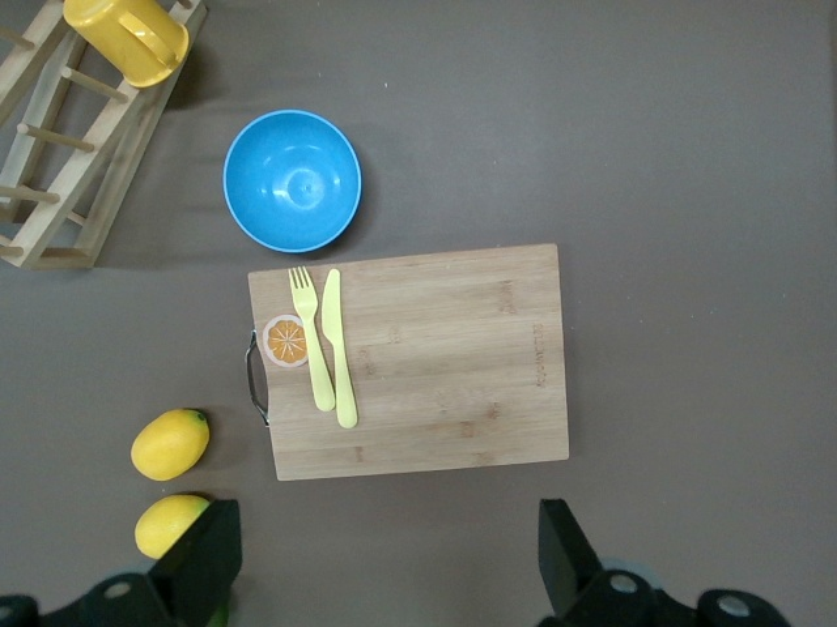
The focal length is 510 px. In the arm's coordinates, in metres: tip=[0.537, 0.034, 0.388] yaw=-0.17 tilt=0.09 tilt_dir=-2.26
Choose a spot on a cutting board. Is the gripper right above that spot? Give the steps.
Cutting board: pixel (454, 336)
Where the gripper would land: (429, 317)
Error right in the picture ≈ 0.026 m
Error up in the picture ≈ -0.021 m
Picture right, in the arm's axes = (cos(yaw), sin(yaw)) = (cos(-0.17), sin(-0.17)) = (0.986, -0.169)
Picture up, in the arm's axes = (-sin(yaw), cos(yaw)) = (0.169, 0.986)
Move = error right × picture right + error up × picture up = 0.026 × (0.986, -0.169) + (-0.021) × (0.169, 0.986) = (0.022, -0.025) m
Goal = tip + move = (0.537, 0.034) + (0.022, -0.025) = (0.559, 0.009) m
Length of the move = √(0.022² + (-0.025)²) = 0.033 m
Lined up (within 0.02 m)? 0.033 ≥ 0.02, so no
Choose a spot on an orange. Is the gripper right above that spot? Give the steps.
Orange: pixel (283, 338)
Where the gripper would land: (429, 317)
Error right in the picture ≈ -0.157 m
Error up in the picture ≈ -0.020 m
Picture right, in the arm's axes = (cos(yaw), sin(yaw)) = (cos(-0.17), sin(-0.17)) = (0.986, -0.169)
Picture up, in the arm's axes = (-sin(yaw), cos(yaw)) = (0.169, 0.986)
Move = error right × picture right + error up × picture up = -0.157 × (0.986, -0.169) + (-0.020) × (0.169, 0.986) = (-0.158, 0.007) m
Goal = tip + move = (0.537, 0.034) + (-0.158, 0.007) = (0.379, 0.041) m
Length of the move = √((-0.158)² + 0.007²) = 0.158 m
Lined up (within 0.02 m)? 0.158 ≥ 0.02, so no
